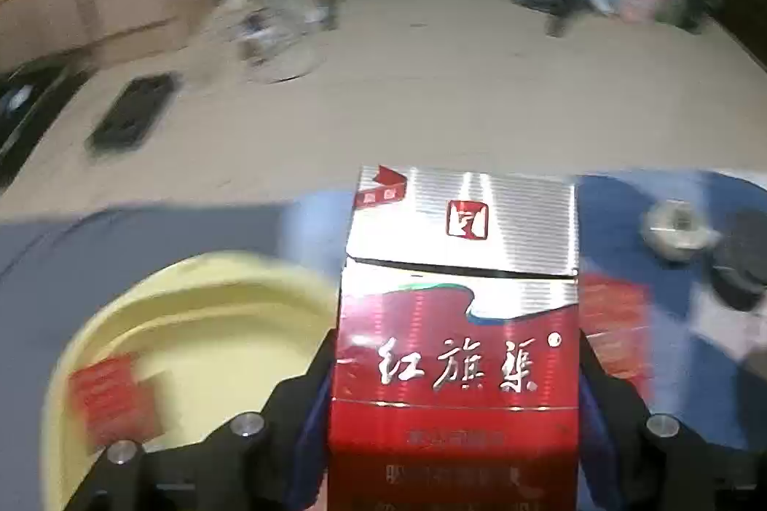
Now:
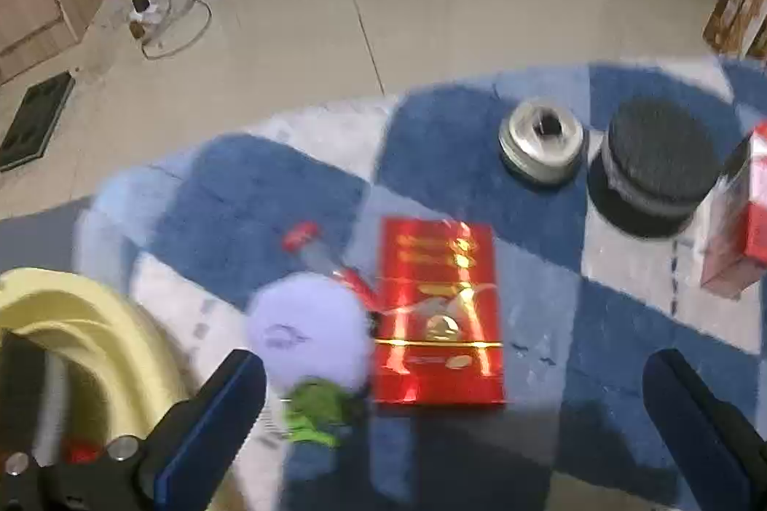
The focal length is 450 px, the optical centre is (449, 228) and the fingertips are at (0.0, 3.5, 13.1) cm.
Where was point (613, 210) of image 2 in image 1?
[721, 287]
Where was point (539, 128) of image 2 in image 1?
[677, 222]
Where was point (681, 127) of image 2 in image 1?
out of view
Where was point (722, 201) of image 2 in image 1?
out of view
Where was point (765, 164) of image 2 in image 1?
out of view
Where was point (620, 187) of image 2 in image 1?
[731, 273]
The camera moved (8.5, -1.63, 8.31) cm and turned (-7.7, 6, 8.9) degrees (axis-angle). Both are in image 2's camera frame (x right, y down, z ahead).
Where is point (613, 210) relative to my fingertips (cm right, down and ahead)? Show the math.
Same point in image 1: (721, 287)
Lens distortion: too large to triangulate
Depth: about 23.7 cm
Right of the camera: about 9.1 cm
Down from the camera: about -1.0 cm
From the fingertips = (right, down, depth) - fingertips = (9.1, -1.0, 23.7) - (0.0, 3.5, 13.1) = (9.1, -4.5, 10.6) cm
Would the fingertips close on that exact spot? no
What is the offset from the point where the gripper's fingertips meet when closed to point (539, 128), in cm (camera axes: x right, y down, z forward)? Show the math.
Same point in image 1: (677, 222)
Lens distortion: too large to triangulate
Depth: about 23.7 cm
Right of the camera: about 4.9 cm
Down from the camera: about -5.4 cm
From the fingertips = (right, down, depth) - fingertips = (4.9, -5.4, 23.7) - (0.0, 3.5, 13.1) = (4.9, -8.9, 10.6) cm
Would the fingertips close on that exact spot? no
